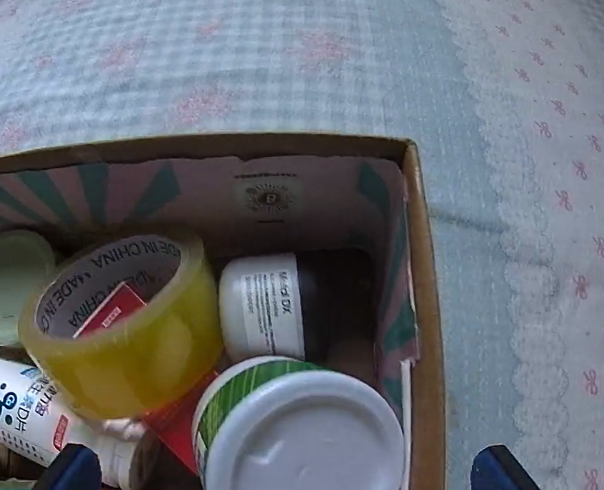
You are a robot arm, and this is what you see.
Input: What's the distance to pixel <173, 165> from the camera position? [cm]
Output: 17.1 cm
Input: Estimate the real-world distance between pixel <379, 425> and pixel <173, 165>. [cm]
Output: 12.5 cm
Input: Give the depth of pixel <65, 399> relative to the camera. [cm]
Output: 16.4 cm
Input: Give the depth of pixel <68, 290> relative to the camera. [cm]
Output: 19.3 cm
